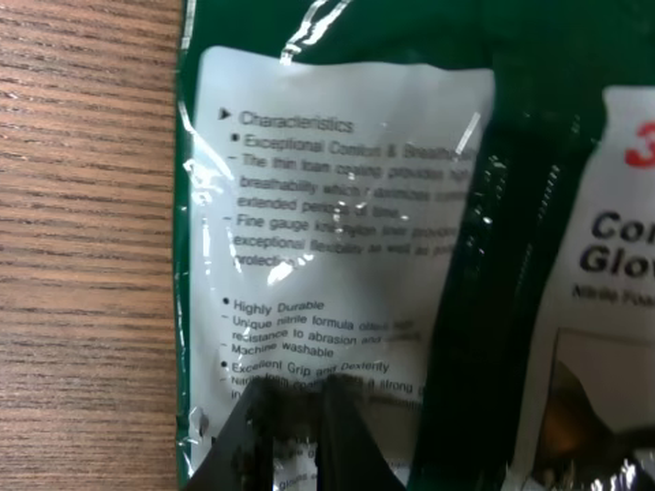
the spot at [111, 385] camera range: 9.3 cm
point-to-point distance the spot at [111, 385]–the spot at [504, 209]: 8.8 cm
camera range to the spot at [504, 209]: 8.3 cm
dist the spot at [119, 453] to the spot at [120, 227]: 5.3 cm
